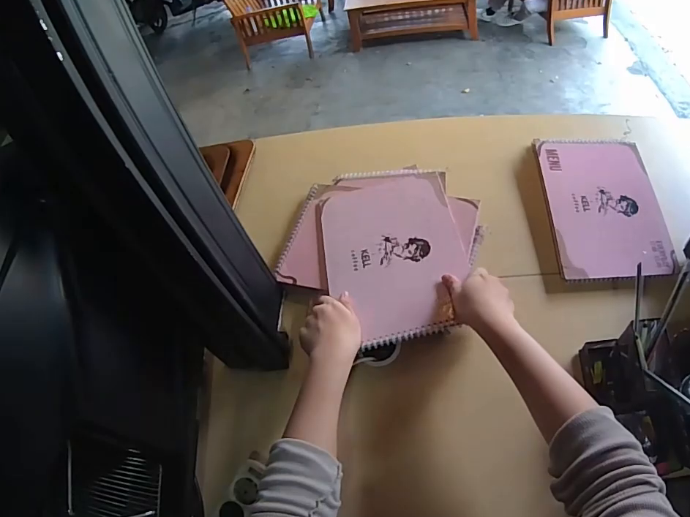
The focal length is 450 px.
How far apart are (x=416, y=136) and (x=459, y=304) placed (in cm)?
46.1

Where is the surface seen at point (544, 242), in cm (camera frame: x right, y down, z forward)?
(32.2, -2.8, 67.7)

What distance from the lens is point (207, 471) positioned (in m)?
0.578

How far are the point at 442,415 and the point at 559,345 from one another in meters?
0.196

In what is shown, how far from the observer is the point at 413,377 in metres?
0.618

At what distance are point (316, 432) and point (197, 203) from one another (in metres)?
0.286

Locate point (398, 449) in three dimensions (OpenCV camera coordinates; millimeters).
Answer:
(65, 254, 559)

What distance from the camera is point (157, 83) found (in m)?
0.397

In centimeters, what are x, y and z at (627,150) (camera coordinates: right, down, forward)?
(52.9, -21.8, 71.9)

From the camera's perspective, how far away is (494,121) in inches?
34.05

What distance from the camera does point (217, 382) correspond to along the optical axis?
669 millimetres

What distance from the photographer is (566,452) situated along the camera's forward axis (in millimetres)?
370

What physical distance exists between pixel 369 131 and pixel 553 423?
702 millimetres

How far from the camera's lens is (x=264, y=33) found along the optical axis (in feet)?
11.131

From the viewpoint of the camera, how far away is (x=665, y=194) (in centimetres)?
68.4

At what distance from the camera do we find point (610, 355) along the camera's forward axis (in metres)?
0.541

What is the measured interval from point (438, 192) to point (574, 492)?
511mm
